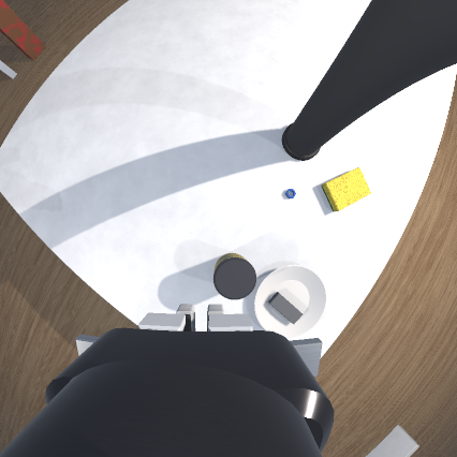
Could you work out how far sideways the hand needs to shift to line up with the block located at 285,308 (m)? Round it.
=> right by 0.15 m
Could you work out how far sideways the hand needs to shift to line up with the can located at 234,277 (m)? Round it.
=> right by 0.04 m
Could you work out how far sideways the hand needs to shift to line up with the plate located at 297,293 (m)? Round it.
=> right by 0.18 m
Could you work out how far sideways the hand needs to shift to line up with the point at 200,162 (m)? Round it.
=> left by 0.03 m
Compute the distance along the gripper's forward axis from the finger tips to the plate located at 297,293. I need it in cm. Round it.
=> 38 cm
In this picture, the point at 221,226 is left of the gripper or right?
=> right
